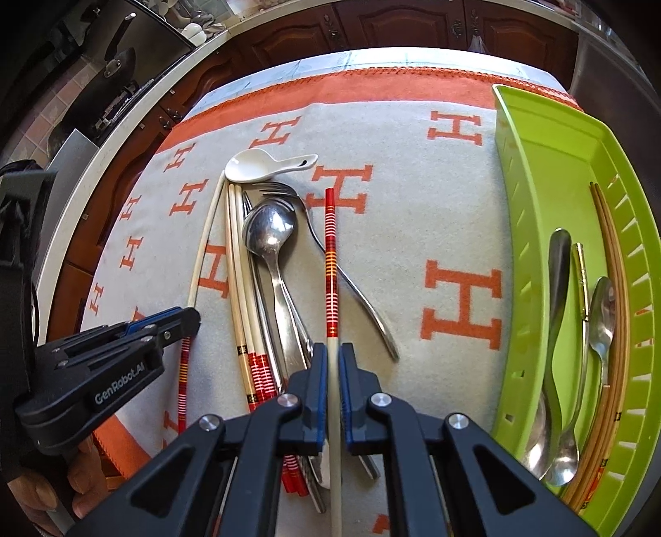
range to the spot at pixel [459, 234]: 5 inches
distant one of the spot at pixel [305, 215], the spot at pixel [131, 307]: the spot at pixel [131, 307]
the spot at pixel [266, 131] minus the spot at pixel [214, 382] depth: 3 inches
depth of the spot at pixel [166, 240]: 9 inches
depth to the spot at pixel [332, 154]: 7 inches
